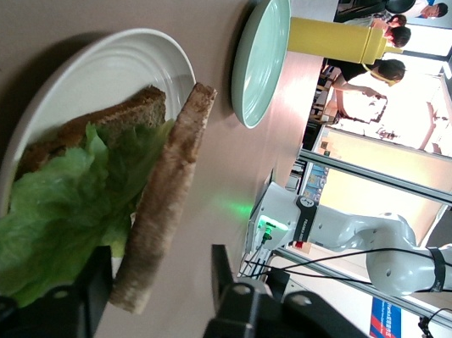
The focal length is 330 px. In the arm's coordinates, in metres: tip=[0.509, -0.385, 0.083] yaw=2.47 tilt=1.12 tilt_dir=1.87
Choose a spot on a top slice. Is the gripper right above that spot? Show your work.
Top slice: at (168, 202)
Where the gripper would land: (105, 233)
Error right in the image ≈ 0.016 m
Error up in the image ≈ 0.024 m
Image right, in the arm's axes = (cos(yaw), sin(yaw)) = (cos(2.47), sin(2.47)) = (-0.783, 0.622)
Image up, in the arm's axes = (-sin(yaw), cos(yaw)) = (-0.622, -0.783)
Move = error right · image right + error up · image up = 0.016 · (-0.783, 0.622) + 0.024 · (-0.622, -0.783) = (-0.027, -0.009) m
Goal = tip + move = (0.509, -0.385) + (-0.027, -0.009) = (0.482, -0.394) m
Length of the move = √((-0.027)² + (-0.009)²) = 0.028 m
Lined up (within 0.02 m)? 0.028 ≥ 0.02, so no
